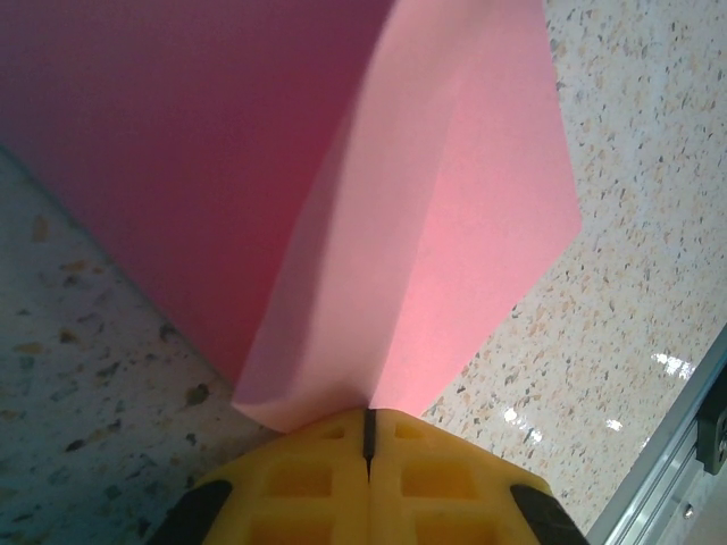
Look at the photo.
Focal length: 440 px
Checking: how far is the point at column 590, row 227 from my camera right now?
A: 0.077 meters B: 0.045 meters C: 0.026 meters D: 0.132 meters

D

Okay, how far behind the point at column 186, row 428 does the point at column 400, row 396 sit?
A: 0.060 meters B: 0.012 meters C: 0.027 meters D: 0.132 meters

C

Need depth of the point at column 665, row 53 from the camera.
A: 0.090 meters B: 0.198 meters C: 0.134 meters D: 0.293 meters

C

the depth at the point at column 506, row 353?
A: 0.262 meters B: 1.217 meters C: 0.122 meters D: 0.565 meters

C

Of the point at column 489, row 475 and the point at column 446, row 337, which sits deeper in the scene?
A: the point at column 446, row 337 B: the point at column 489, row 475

A

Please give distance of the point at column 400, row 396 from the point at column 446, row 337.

0.018 meters.

